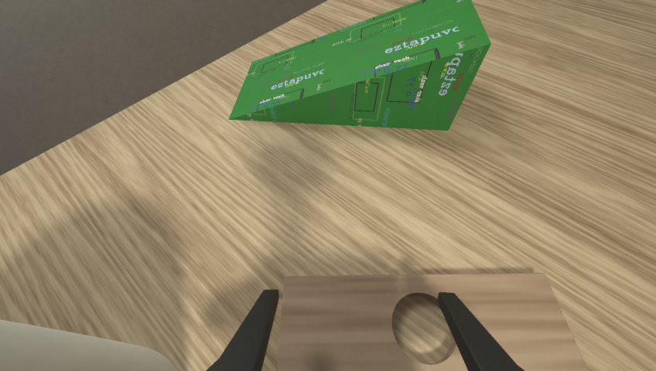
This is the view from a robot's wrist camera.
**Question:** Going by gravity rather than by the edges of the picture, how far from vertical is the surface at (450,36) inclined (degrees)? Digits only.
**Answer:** 69

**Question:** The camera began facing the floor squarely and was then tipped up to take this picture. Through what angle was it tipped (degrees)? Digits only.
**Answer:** 34

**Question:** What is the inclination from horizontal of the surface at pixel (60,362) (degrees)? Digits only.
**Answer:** 88

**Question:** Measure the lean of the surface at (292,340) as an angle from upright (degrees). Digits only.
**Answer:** 90

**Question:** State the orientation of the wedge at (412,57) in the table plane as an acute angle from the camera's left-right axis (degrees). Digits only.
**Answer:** 5

